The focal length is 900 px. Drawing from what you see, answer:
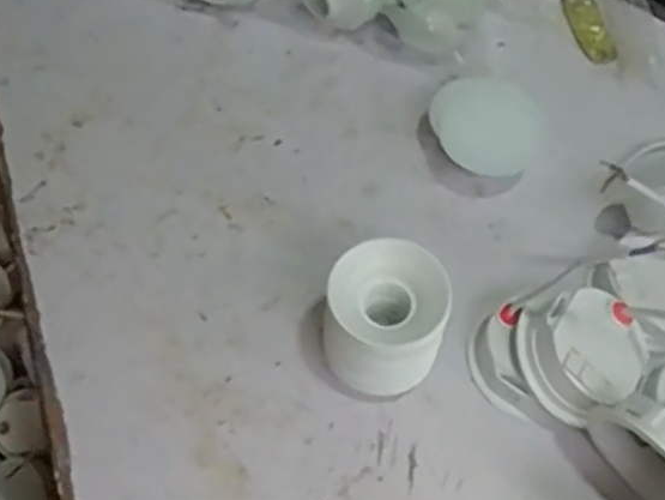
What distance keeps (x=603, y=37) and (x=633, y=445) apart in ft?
0.923

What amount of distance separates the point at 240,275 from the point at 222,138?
97mm

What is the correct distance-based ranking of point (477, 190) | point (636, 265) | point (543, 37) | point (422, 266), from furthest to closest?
point (543, 37), point (477, 190), point (636, 265), point (422, 266)

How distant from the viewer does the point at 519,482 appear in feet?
1.450

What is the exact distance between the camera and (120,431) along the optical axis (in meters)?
0.456

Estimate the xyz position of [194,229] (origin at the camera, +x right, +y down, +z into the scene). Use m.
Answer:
(-0.079, -0.012, 0.517)

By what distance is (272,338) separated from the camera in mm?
482

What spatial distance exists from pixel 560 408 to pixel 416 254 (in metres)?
0.104

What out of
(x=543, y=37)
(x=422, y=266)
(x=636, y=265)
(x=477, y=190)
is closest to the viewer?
(x=422, y=266)

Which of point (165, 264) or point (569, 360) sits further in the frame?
point (165, 264)

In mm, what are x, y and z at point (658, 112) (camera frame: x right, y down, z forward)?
(206, -87, 570)

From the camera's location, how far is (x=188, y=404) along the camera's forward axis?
1.529 ft

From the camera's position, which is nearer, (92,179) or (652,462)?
(652,462)

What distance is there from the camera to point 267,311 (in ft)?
1.605

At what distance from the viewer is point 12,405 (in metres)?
0.935

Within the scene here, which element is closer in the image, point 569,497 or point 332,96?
point 569,497

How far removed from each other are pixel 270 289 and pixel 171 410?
0.277ft

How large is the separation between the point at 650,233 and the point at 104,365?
0.989ft

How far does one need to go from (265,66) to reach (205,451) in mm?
251

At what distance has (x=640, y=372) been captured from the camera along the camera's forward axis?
0.455m

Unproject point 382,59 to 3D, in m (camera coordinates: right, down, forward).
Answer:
(0.033, -0.123, 0.587)

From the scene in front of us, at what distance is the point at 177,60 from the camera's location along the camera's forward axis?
586 mm

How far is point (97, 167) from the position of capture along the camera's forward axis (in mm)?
541
